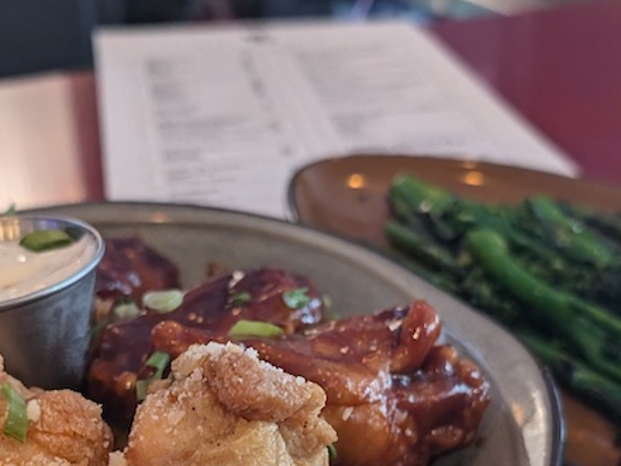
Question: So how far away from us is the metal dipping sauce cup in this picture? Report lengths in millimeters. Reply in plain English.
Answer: Around 276 millimetres.

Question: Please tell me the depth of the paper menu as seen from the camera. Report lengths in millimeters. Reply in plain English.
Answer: Estimated at 584 millimetres.

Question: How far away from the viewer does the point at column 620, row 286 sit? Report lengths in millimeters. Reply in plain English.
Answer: About 362 millimetres from the camera.

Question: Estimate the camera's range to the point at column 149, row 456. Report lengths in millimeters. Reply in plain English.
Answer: It's 218 millimetres away.

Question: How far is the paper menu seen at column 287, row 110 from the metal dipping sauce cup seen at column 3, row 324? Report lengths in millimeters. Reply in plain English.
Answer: Around 342 millimetres.

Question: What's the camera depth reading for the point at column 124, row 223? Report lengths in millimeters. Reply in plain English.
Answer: It's 366 millimetres away.

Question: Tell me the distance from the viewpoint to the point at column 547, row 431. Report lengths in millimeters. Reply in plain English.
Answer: The camera is 264 millimetres from the point at column 547, row 431.

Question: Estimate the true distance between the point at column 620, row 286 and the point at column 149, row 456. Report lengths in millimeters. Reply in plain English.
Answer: Close to 201 millimetres.

